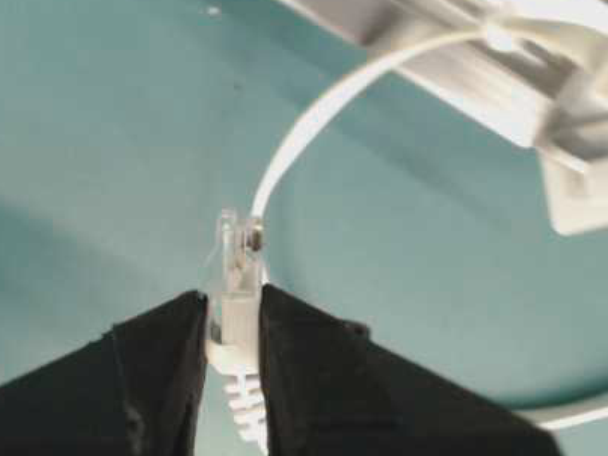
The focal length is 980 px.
Input: Where along the depth axis is the point at <208, 129>, counting from the camera in cm?
Output: 22.0cm.
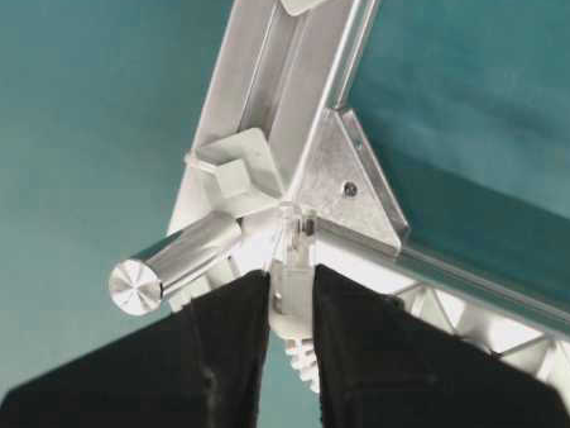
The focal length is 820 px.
Input: Where along the depth axis is the grey post at <169, 270>, counting from the camera in cm?
Output: 17.4cm.
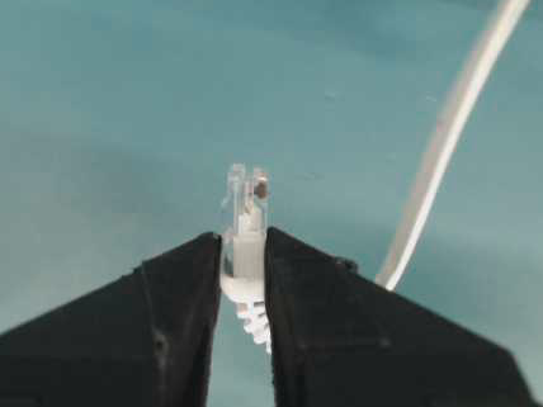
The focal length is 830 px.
Input: Where along the depth axis is the plug at <248, 219>, counting from the camera in cm?
Output: 15.8cm.
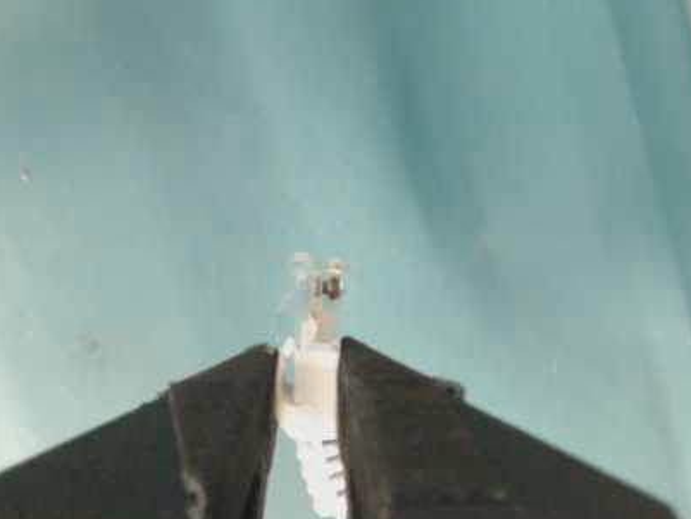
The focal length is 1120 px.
Input: Where along the depth axis is the point at <452, 273>, counting from the camera in cm?
Output: 20.4cm.
